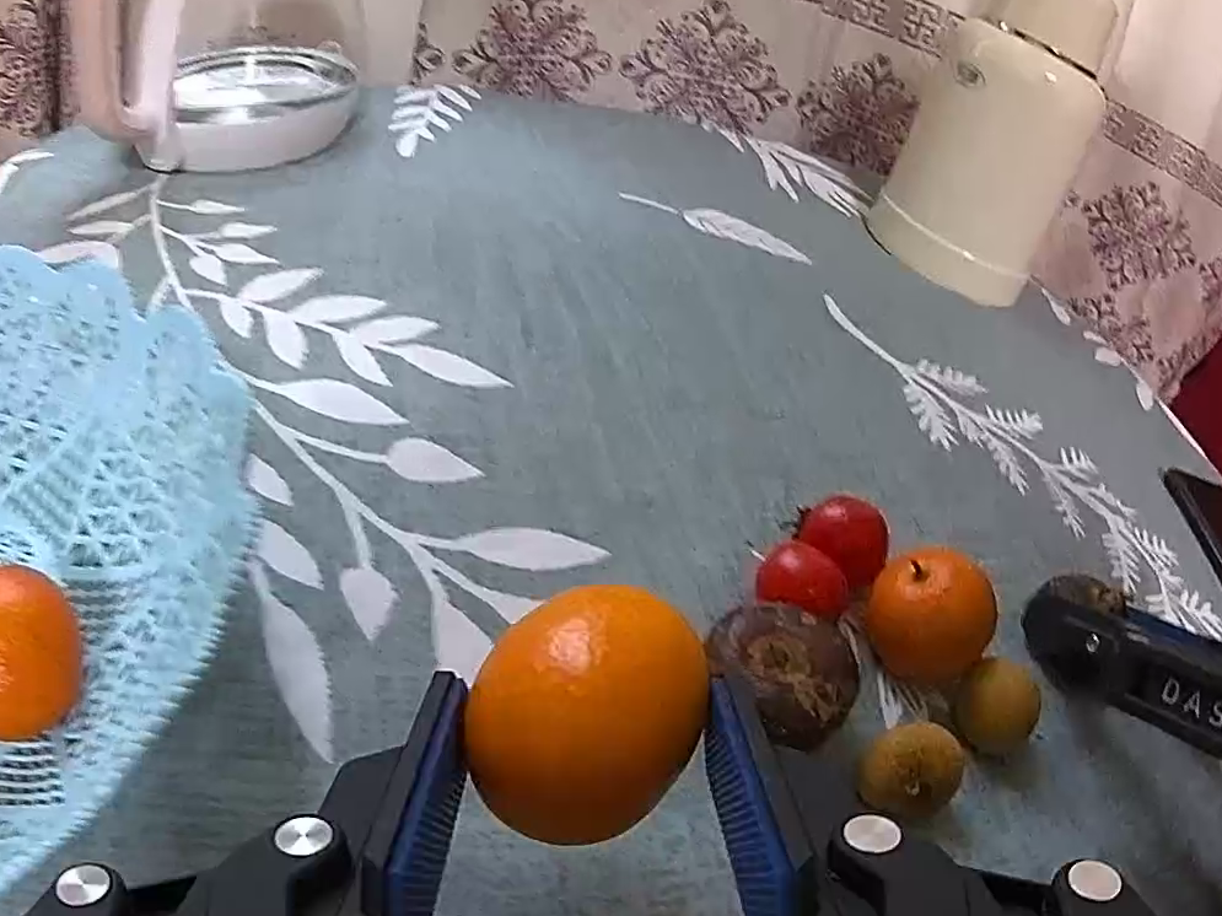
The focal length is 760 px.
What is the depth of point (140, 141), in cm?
33.1
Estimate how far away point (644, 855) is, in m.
0.155
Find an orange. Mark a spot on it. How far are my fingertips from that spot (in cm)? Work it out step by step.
Where the fingertips would meet: pixel (581, 702), depth ≈ 13.1 cm
Orange: pixel (586, 706), depth ≈ 10.3 cm
Forward = object depth - fingertip depth = 10.3 - 13.1 = -2.8 cm
Right of the fingertips ≈ 0.1 cm
Down from the fingertips ≈ -0.7 cm
Total distance = sqrt(forward^2 + right^2 + down^2) = sqrt((-2.8)^2 + 0.1^2 + (-0.7)^2) = 2.9 cm
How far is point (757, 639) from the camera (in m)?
0.184
